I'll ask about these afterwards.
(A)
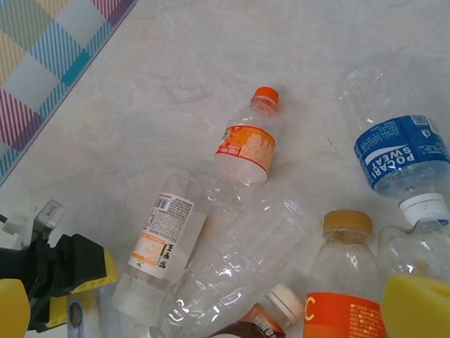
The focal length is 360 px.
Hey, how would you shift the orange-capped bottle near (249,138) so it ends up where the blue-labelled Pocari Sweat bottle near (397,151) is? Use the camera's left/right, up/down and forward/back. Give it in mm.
right: 105, down: 17 and back: 90
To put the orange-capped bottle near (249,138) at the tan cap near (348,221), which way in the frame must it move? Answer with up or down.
down
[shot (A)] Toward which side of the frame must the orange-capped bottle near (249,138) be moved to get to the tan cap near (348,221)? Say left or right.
right
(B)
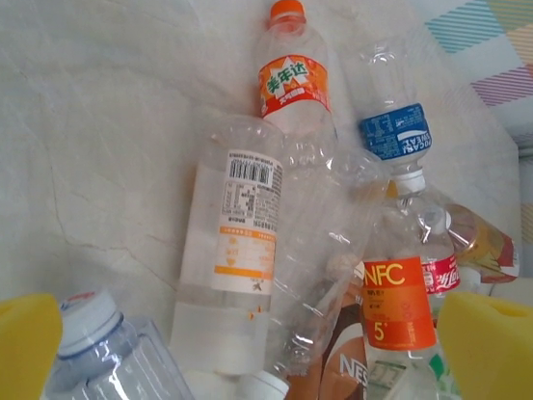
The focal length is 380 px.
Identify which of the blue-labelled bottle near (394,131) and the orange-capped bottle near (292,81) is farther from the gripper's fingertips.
blue-labelled bottle
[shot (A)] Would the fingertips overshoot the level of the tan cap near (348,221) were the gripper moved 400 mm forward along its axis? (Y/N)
Y
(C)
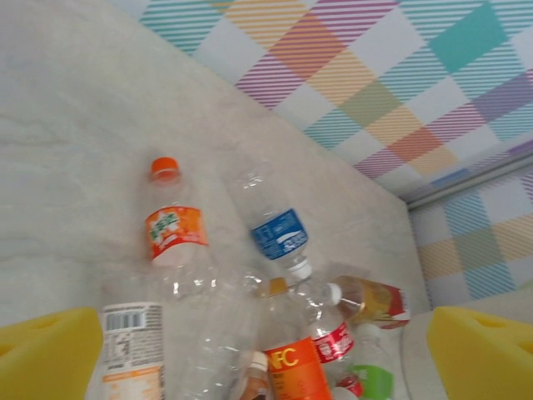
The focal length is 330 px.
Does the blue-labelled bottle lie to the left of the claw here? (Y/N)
N
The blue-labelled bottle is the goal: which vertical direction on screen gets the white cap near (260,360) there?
up
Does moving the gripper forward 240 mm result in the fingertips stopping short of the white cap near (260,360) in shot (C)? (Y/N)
N
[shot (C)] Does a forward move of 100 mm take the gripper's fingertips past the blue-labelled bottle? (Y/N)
N
